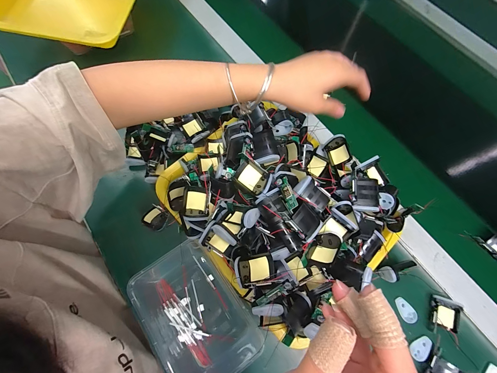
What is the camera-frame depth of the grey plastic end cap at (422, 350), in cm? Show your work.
Edge pixels: (422, 336), (422, 362)
True size across the view ≈ 3.7 cm
Size in the image = 362 - 336 = 26 px
Focal length ≈ 230 px
Depth = focal length · true size / size in the image = 230 · 3.7 / 26 = 32.7 cm
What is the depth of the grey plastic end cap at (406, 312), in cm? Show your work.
Edge pixels: (396, 298), (415, 322)
True size across the view ≈ 4.7 cm
Size in the image = √((415 - 396)² + (322 - 298)²) = 31 px
Depth = focal length · true size / size in the image = 230 · 4.7 / 31 = 34.9 cm
